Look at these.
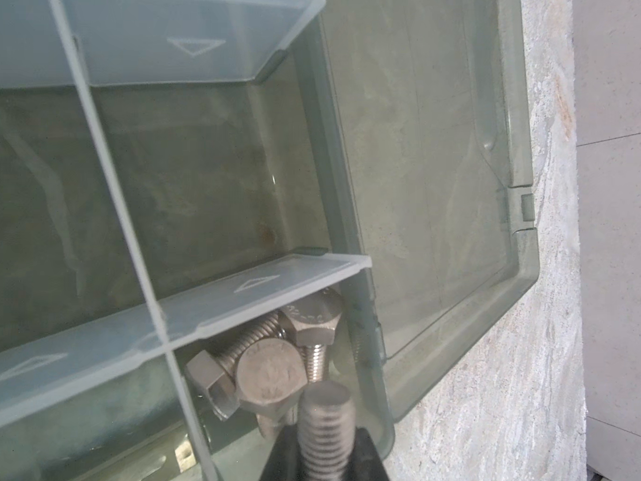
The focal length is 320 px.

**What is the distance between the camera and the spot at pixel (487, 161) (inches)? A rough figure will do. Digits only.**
9

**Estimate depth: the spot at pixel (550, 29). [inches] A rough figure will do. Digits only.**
11

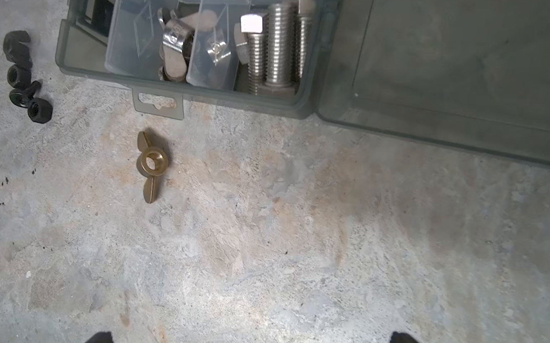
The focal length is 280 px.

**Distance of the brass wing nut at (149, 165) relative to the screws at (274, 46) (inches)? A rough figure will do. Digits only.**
6

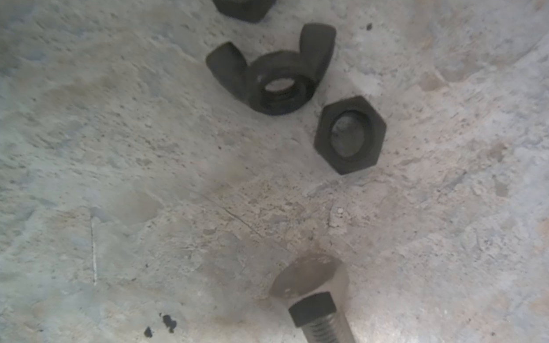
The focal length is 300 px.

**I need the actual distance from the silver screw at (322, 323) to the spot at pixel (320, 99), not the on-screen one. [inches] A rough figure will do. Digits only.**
3

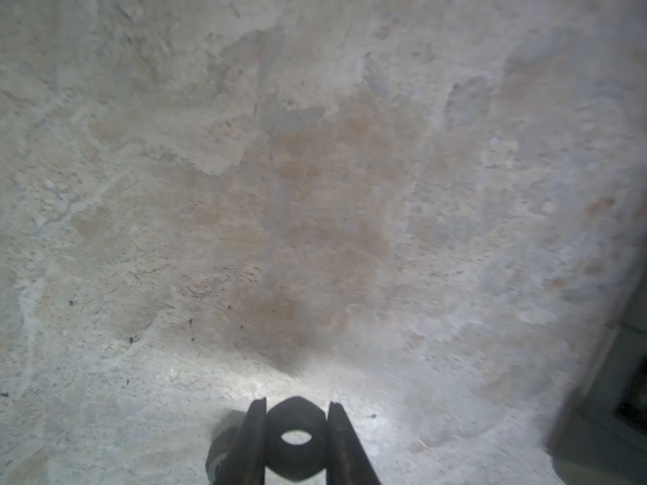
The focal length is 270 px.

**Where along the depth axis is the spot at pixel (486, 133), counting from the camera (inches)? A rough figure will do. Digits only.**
5

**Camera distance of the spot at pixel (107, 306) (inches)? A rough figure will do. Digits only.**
4

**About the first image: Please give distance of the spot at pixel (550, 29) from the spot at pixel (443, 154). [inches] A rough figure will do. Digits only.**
8

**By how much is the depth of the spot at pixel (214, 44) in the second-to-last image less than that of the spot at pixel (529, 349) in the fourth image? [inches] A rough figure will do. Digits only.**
1

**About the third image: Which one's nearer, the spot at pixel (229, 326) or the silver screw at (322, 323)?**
silver screw at (322, 323)

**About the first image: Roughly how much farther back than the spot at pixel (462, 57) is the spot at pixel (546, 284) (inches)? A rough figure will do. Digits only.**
3

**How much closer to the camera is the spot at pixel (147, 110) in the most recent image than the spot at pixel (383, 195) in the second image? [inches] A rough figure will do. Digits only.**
4

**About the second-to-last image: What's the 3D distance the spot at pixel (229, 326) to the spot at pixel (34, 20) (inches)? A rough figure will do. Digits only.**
4

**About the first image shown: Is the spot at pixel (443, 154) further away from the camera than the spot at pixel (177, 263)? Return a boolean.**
True

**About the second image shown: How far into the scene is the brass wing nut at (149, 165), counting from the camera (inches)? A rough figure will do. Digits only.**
9

